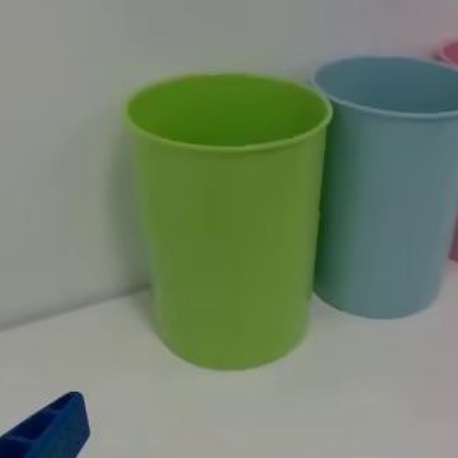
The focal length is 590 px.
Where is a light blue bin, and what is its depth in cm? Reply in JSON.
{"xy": [399, 155], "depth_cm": 49.7}
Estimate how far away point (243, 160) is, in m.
0.415
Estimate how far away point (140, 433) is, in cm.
47.7
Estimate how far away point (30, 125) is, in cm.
49.5
